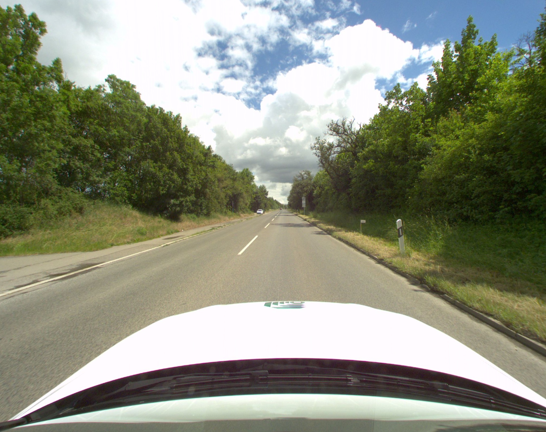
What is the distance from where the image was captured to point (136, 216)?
18.0 m

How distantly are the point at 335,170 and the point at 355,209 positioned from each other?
4.37 meters

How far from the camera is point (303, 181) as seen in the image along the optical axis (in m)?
51.8

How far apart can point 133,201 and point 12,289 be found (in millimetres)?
14881

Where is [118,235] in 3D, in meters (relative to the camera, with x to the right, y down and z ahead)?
(-7.99, 0.96, 13.25)

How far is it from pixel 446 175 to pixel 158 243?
1389 centimetres

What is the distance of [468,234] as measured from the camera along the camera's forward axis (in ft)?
25.9

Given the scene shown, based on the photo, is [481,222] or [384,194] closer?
[481,222]

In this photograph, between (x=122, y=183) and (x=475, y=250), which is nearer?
(x=475, y=250)

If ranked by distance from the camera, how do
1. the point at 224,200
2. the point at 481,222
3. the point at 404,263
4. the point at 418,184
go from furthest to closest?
1. the point at 224,200
2. the point at 418,184
3. the point at 481,222
4. the point at 404,263

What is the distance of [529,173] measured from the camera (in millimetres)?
7050

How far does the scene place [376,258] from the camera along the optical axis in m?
7.29

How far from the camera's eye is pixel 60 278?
6628mm

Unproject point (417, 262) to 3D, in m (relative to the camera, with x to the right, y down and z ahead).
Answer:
(3.42, 1.06, 5.81)

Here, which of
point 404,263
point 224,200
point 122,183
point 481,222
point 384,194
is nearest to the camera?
point 404,263

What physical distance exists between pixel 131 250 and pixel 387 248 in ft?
33.5

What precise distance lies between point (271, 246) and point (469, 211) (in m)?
7.55

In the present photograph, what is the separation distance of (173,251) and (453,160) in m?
11.8

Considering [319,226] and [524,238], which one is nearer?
[524,238]

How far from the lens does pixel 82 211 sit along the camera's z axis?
15.7 metres

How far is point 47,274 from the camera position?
711 cm

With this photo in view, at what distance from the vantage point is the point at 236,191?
44.3 meters

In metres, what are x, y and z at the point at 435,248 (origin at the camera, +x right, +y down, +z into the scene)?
(5.27, 1.04, 7.92)
